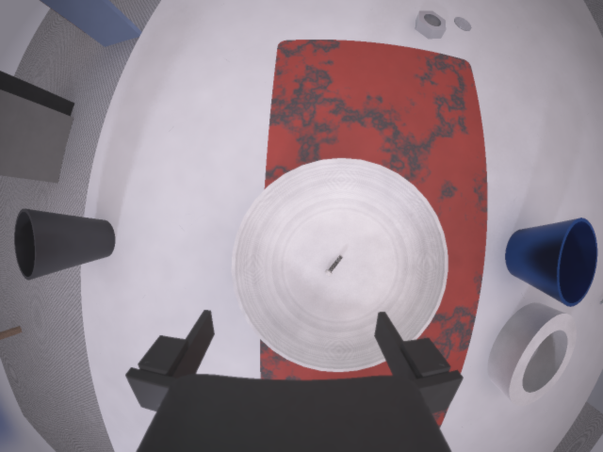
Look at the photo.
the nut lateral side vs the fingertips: right
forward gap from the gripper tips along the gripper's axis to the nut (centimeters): 10.7
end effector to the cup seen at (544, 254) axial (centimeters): 0.8
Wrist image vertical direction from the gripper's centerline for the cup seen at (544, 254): up
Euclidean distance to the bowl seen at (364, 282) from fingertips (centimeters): 9.9
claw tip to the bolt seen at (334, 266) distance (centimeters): 8.7
